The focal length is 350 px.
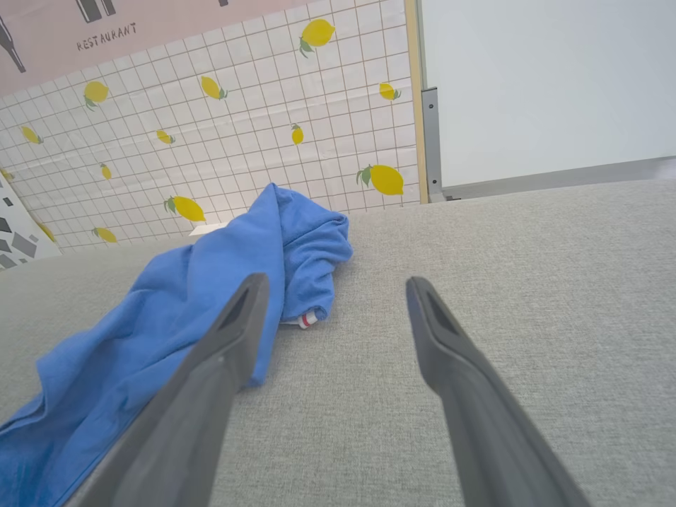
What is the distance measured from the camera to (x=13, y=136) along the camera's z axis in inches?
37.63

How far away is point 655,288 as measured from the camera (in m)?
0.244

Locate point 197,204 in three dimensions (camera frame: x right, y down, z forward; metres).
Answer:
(-0.414, -0.147, 1.020)

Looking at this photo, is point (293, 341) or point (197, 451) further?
point (293, 341)

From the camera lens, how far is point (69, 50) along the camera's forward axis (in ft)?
2.653

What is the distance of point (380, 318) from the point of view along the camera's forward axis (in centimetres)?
26.4

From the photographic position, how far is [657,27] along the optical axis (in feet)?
2.682

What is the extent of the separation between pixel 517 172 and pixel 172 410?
3.849ft

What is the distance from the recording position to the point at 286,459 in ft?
0.627

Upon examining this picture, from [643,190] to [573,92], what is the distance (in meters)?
0.720

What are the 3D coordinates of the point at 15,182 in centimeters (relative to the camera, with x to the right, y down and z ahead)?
(-102.5, -22.7, 104.5)

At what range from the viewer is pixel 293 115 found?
33.47 inches

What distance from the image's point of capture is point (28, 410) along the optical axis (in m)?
0.201

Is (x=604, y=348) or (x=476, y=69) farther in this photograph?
(x=476, y=69)

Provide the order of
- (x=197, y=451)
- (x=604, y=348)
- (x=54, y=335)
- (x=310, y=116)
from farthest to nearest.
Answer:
1. (x=310, y=116)
2. (x=54, y=335)
3. (x=604, y=348)
4. (x=197, y=451)

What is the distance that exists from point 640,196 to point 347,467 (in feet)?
1.278

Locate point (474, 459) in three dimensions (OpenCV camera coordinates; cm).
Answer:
(2.5, 3.8, 6.5)

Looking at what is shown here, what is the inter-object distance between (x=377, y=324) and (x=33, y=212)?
135.7cm

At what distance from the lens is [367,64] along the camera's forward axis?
0.771 metres

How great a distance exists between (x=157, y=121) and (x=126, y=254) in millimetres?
581

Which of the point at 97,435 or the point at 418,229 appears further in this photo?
the point at 418,229

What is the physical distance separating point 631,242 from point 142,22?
982 mm

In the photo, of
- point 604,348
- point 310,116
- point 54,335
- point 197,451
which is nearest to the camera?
point 197,451
